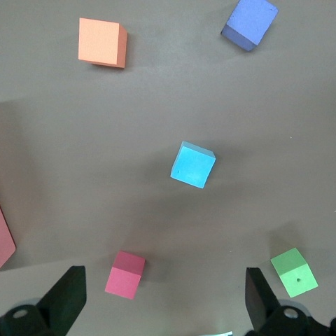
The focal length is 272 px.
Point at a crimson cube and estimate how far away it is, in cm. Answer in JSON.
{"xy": [127, 274], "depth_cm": 52.6}
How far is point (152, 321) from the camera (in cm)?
62.6
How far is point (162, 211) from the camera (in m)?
0.553
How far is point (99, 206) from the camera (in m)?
0.550
